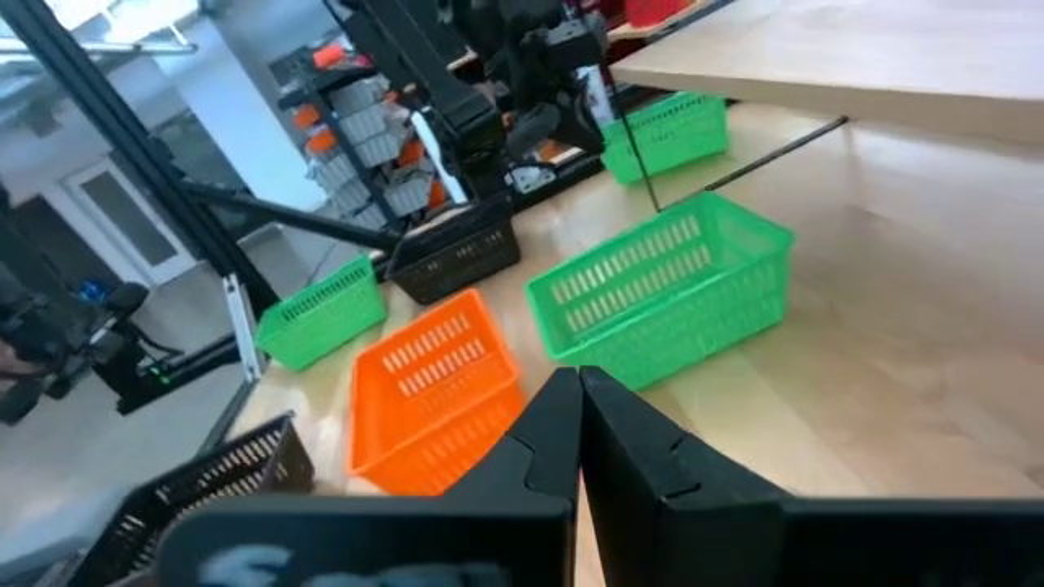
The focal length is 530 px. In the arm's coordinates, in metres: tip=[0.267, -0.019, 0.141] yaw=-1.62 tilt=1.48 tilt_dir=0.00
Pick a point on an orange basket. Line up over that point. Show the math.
Orange basket: pixel (434, 392)
Where the gripper would land: below the image
Error right in the image ~ -0.160 m
Error up in the image ~ 0.250 m
Image right, in the arm's axes = (cos(yaw), sin(yaw)) = (cos(-1.62), sin(-1.62)) = (-0.049, -0.999)
Image up, in the arm's axes = (-sin(yaw), cos(yaw)) = (0.999, -0.049)
Move = error right * image right + error up * image up = -0.160 * (-0.049, -0.999) + 0.250 * (0.999, -0.049) = (0.258, 0.148) m
Target = tip + move = (0.267, -0.019) + (0.258, 0.148) = (0.525, 0.129) m
Length of the move = sqrt(0.258**2 + 0.148**2) = 0.297 m
Already lined up (within 0.02 m)? 0.297 >= 0.02, so no
